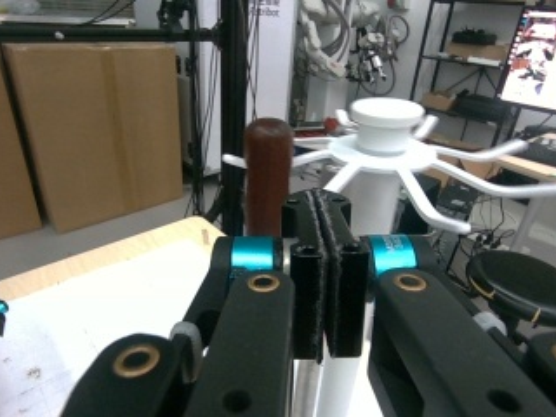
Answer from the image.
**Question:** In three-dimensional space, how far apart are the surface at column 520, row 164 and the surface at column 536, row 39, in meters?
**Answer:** ~0.49 m.

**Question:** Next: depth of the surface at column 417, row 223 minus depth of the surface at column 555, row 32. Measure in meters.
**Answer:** ~0.42 m.

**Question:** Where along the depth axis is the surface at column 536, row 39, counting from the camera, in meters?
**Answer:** ~1.44 m.

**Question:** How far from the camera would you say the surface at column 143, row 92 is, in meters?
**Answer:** ~1.94 m.

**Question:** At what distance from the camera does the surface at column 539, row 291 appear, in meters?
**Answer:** ~1.04 m.

